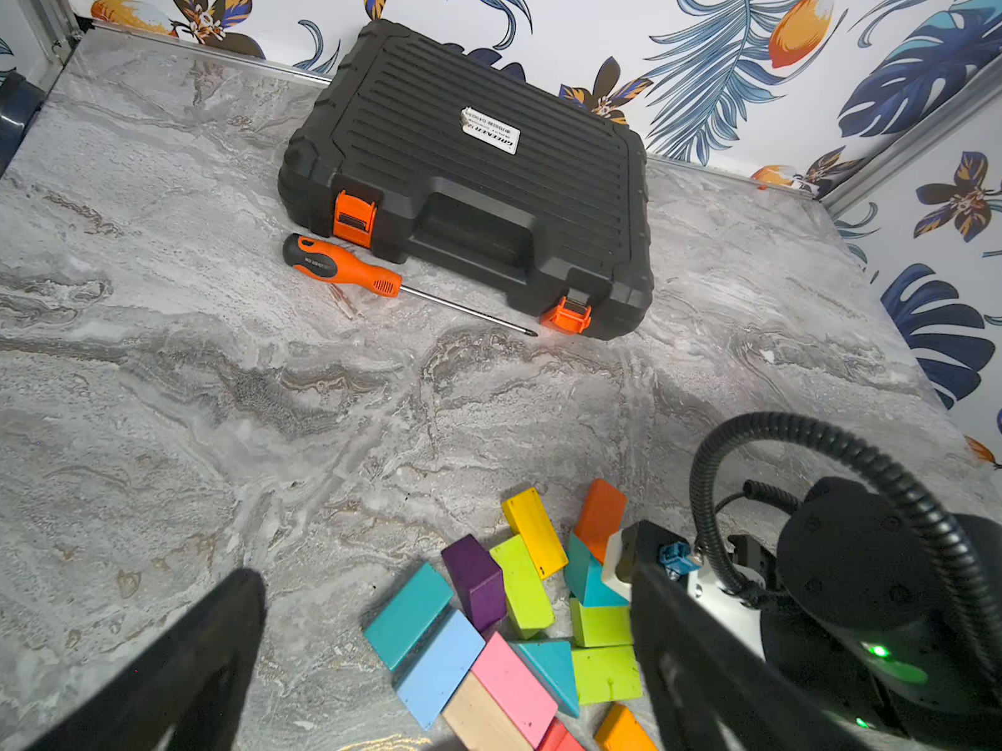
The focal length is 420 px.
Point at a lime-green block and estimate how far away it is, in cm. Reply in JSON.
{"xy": [531, 614], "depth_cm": 31.2}
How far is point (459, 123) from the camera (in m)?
0.442
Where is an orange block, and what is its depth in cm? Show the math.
Position in the image: (602, 512)
Opposite edges: (589, 550), (612, 486)
Size in the image = √((612 - 589)² + (550 - 486)²) = 68 px
Actual size ≈ 5.6 cm
Distance = focal length · actual size / size in the image = 420 · 5.6 / 68 = 34.6 cm
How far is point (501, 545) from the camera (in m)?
0.328
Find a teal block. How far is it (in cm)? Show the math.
Position in the image: (397, 629)
Opposite edges: (390, 601), (426, 630)
Size in the image = √((426 - 390)² + (630 - 601)²) = 46 px
Actual size ≈ 3.1 cm
Distance = focal length · actual size / size in the image = 420 · 3.1 / 46 = 28.3 cm
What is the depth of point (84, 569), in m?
0.266
